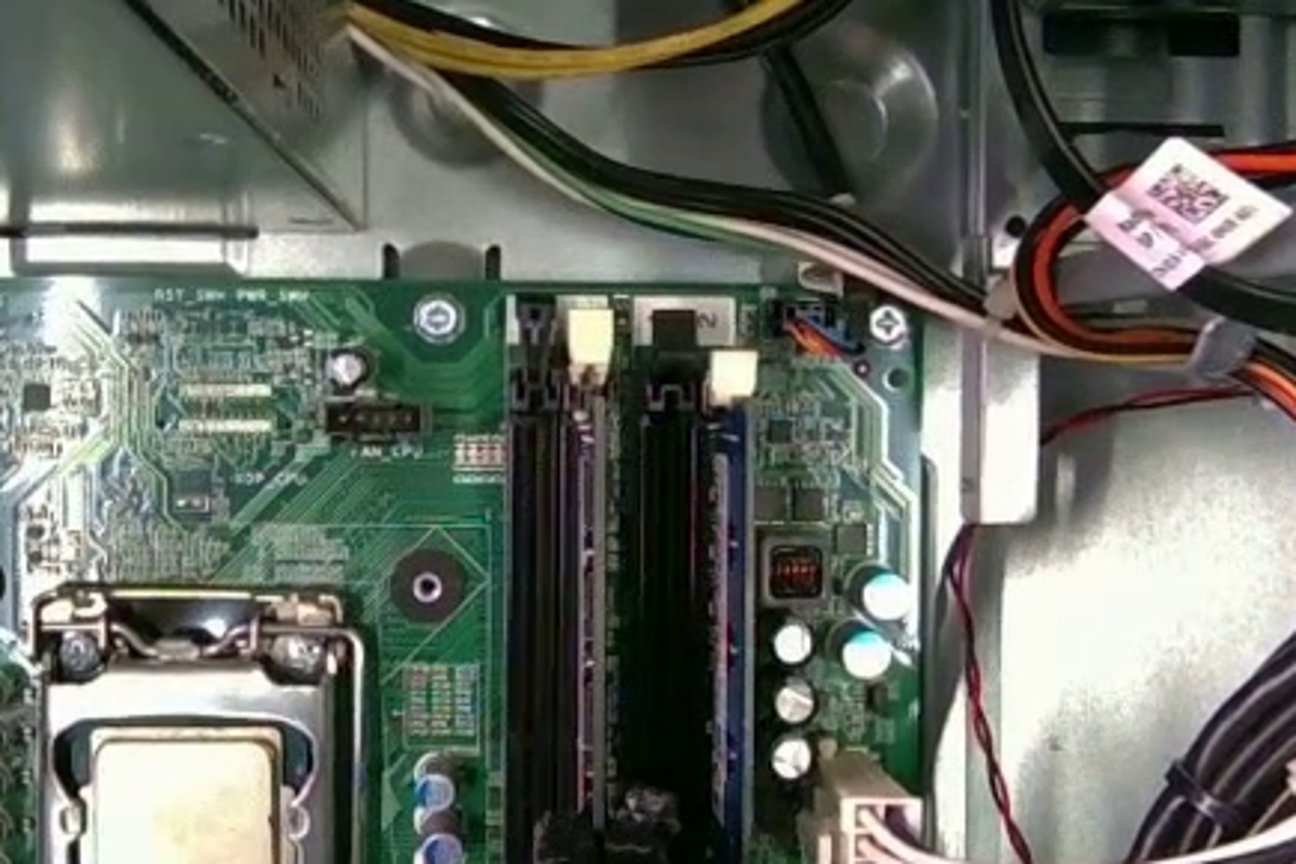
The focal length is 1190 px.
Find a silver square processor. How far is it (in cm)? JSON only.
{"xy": [180, 799], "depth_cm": 18.6}
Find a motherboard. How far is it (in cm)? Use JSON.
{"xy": [72, 648], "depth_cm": 18.8}
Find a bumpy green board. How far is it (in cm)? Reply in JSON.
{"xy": [138, 439], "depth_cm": 19.2}
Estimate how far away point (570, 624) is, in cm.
18.6
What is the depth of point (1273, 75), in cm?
19.9
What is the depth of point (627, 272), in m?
0.20
